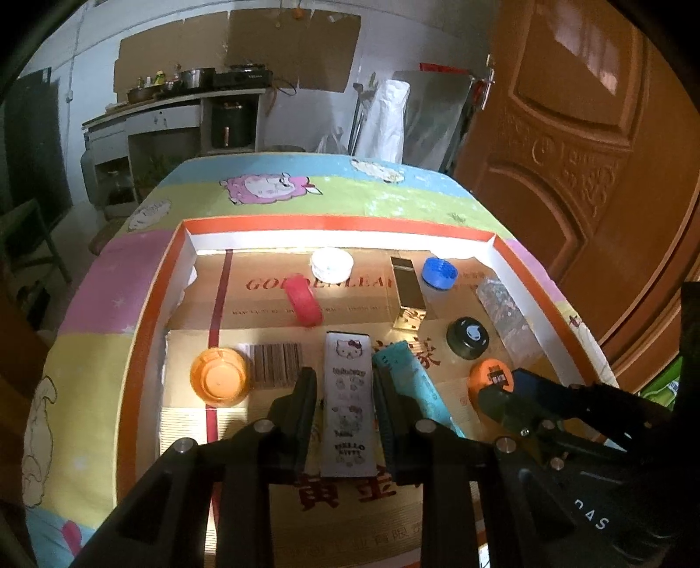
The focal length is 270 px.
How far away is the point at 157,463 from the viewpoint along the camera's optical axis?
5.4 cm

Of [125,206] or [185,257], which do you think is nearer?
[185,257]

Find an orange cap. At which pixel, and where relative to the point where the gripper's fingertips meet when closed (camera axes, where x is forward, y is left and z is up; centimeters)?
(220,380), offset (-1.1, 6.2, -0.2)

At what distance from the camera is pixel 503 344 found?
0.180 metres

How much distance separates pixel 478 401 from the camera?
5.36 inches

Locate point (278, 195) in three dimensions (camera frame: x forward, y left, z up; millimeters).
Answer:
(291, 81, 129)

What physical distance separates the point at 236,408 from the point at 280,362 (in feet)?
0.115

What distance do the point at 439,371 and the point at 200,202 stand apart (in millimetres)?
299

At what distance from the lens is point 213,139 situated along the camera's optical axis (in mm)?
1194

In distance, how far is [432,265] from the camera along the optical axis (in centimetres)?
21.7

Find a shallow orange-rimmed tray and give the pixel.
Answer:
[152,307]

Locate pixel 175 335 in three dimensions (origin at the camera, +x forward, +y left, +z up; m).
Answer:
(0.135, 0.101, -0.018)

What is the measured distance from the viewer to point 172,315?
0.475ft

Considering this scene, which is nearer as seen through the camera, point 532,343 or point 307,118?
point 532,343

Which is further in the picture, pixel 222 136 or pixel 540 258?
pixel 222 136

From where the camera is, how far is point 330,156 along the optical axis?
432mm

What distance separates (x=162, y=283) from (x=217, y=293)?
0.041 meters

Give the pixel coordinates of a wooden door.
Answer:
[590,153]

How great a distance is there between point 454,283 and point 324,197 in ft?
0.596

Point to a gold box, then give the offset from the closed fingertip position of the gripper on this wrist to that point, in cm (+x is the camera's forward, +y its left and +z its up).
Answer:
[407,290], offset (4.2, -4.0, 4.5)

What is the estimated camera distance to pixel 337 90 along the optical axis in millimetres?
1430

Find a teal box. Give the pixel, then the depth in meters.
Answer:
[416, 388], 0.131 meters

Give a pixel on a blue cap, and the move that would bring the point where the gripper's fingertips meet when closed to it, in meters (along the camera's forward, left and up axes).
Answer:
(439, 272), offset (0.087, -0.079, 0.062)
